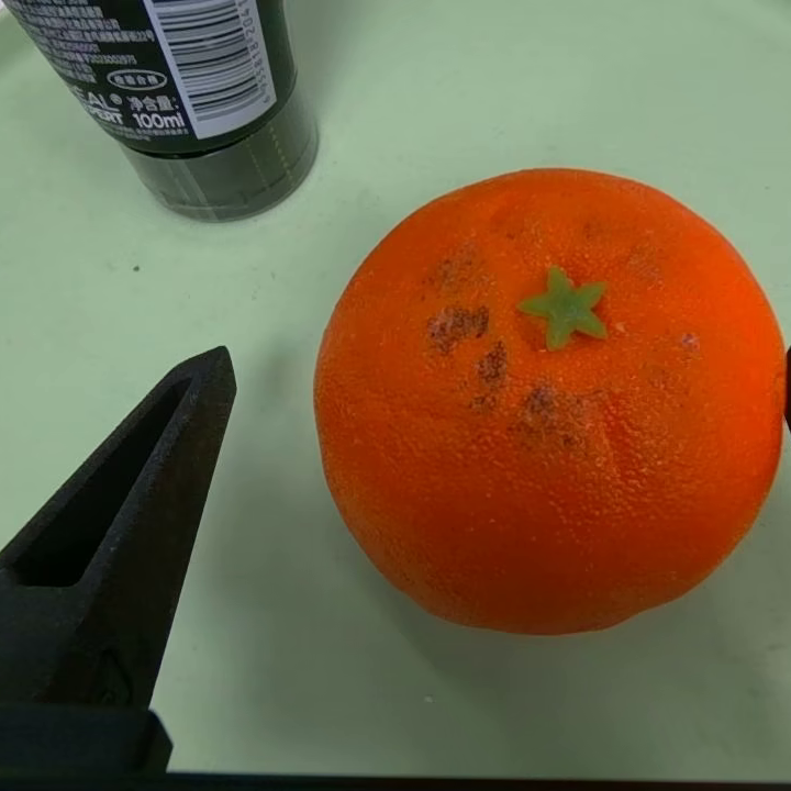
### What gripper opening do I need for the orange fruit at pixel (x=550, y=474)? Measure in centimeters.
6.5 centimeters

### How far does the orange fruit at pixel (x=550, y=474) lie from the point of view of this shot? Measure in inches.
I'd estimate 3.4 inches.

